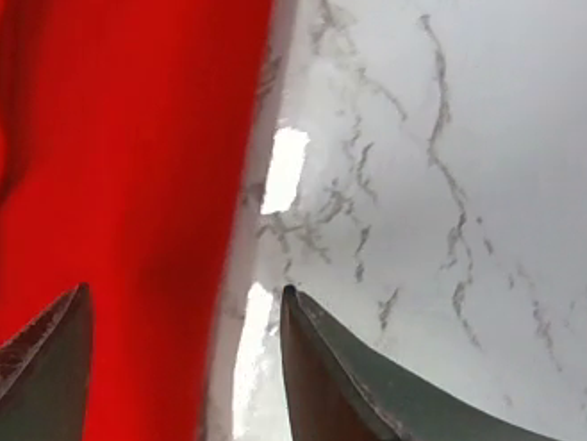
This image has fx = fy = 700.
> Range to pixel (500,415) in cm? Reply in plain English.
The range from the camera to pixel (500,415) is 15.6 cm.
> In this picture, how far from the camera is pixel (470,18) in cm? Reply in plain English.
Pixel (470,18) appears at a camera distance of 14.4 cm.
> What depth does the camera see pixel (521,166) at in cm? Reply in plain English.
The distance between the camera and pixel (521,166) comes out to 14.5 cm.
